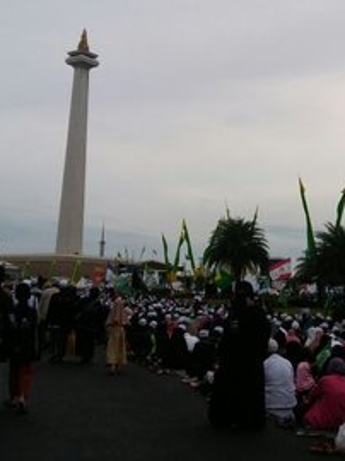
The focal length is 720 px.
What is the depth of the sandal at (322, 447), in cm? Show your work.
Edge pixels: (309, 449), (338, 450)
Real span: about 28.6 cm
Span in the image = sqrt((338 - 309)^2 + (450 - 449)^2) = 29 px
Distance = focal length * real span / span in the image = 720 * 28.6 / 29 = 710.1 cm
